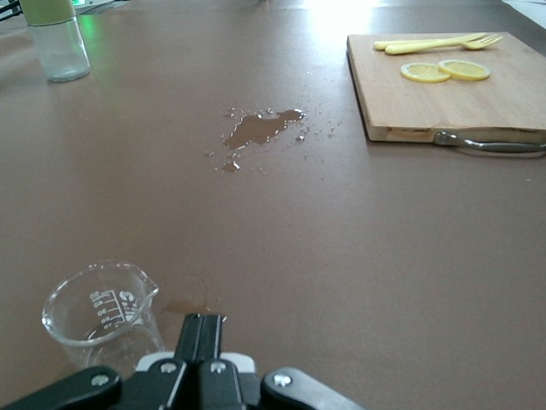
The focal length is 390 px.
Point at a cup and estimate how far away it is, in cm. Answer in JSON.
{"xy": [97, 313], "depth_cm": 24.4}
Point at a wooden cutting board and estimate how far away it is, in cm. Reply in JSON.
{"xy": [503, 108], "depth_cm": 39.4}
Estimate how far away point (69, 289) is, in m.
0.258
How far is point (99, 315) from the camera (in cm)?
24.3
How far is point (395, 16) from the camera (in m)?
0.778
